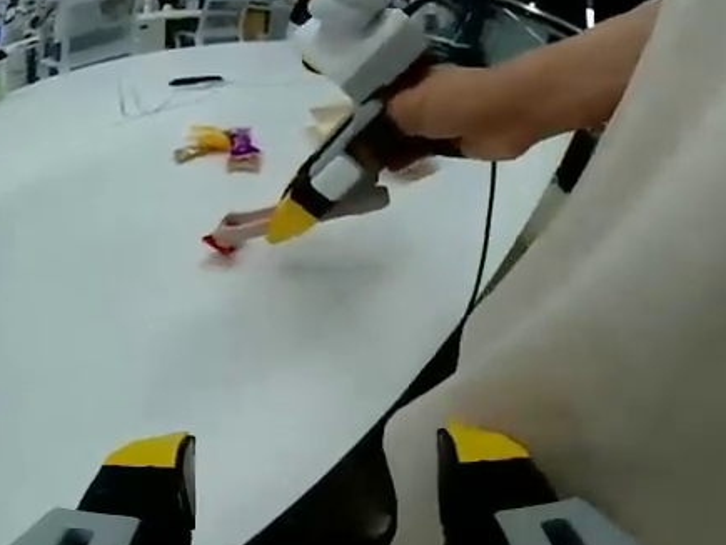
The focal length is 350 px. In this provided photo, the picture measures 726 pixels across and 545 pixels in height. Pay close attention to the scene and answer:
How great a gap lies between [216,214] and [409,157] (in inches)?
7.89

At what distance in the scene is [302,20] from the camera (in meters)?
1.466

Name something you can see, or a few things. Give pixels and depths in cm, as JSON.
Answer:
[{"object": "table", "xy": [102, 329], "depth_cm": 20.8}]

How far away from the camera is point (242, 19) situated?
2451mm

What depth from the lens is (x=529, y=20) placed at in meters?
4.190

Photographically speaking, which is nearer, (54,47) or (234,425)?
(234,425)

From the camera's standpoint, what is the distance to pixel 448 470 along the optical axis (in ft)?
0.291

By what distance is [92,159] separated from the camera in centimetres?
35.4

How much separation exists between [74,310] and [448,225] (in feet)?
1.312

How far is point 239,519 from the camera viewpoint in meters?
0.155

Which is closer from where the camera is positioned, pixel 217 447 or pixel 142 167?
pixel 217 447

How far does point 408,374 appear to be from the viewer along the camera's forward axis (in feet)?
0.848

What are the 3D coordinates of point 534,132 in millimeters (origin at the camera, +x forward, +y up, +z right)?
(196, 87, 113)

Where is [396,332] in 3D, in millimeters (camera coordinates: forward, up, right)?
(285, -48, 28)

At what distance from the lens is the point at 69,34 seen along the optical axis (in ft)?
3.177

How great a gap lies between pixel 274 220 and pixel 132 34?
1.989 metres

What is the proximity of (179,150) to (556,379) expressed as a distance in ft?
1.497
